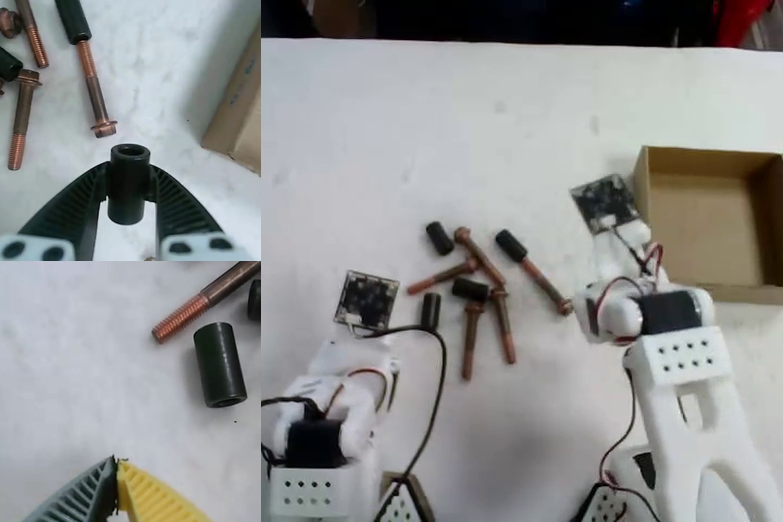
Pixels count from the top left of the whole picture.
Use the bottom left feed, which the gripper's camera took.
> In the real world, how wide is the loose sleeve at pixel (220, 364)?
Approximately 1.8 centimetres.
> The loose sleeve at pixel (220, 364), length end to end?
Looks like 3.7 centimetres.
